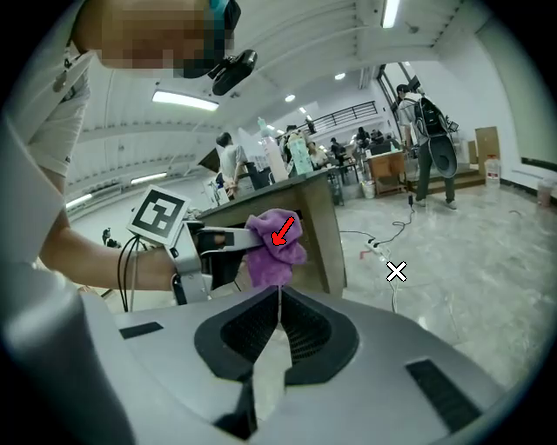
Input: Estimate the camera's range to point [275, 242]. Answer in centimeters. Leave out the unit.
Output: 19.2
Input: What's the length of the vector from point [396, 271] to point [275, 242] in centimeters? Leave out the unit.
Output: 98.9
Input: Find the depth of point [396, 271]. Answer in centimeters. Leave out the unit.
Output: 68.9
